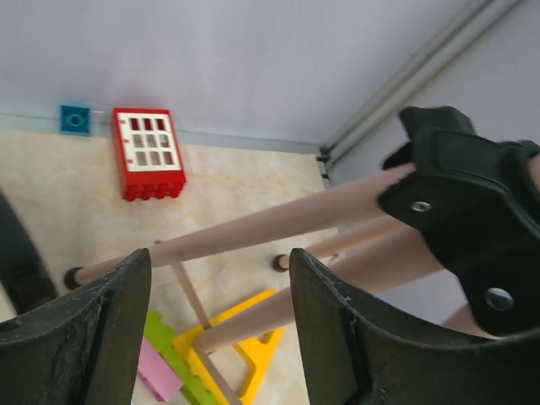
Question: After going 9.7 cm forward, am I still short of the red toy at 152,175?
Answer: Yes.

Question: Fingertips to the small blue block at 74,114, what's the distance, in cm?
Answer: Approximately 31.8 cm.

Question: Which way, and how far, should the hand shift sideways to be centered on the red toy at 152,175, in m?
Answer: 0.076 m to the left.

